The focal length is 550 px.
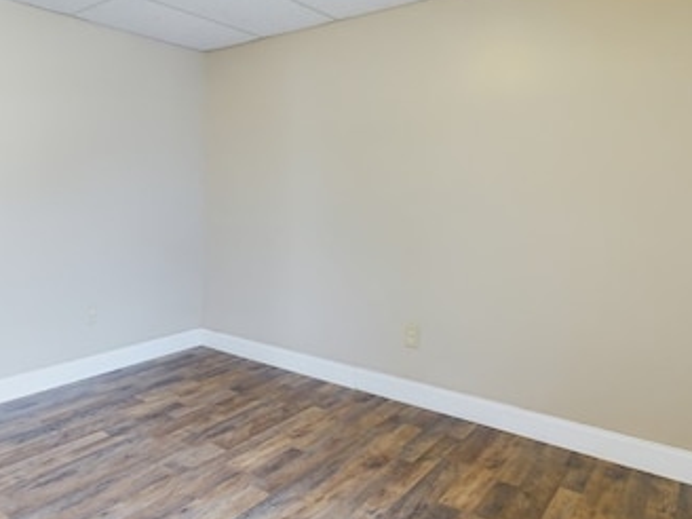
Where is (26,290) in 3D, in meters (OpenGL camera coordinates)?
(-2.00, -0.20, -3.12)

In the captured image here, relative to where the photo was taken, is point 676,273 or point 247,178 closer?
point 676,273

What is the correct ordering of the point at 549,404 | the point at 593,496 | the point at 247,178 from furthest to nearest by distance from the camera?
the point at 247,178 → the point at 549,404 → the point at 593,496

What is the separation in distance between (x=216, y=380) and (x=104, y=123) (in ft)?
6.38

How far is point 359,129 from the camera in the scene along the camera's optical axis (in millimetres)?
3609

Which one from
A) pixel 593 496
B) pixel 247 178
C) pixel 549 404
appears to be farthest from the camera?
pixel 247 178

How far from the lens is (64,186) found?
329cm

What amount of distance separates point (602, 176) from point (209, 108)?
2792 mm

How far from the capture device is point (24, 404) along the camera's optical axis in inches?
120

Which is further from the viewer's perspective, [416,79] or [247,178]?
[247,178]

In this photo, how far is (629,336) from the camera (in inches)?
118

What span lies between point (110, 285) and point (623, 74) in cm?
326

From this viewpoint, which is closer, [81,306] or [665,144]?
[665,144]

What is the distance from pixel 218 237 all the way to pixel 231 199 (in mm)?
340

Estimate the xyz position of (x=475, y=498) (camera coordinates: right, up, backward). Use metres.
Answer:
(0.50, -0.99, -2.59)

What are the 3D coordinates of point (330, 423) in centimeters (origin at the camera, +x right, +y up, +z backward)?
(-13, -89, -320)

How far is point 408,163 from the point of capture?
11.3ft

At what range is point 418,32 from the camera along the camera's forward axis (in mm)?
3340

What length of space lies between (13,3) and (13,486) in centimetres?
267

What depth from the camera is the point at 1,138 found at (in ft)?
9.42

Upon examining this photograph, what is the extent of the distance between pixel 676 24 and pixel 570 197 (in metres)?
0.88

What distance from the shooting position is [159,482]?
2.41 metres

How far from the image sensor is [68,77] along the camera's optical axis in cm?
321
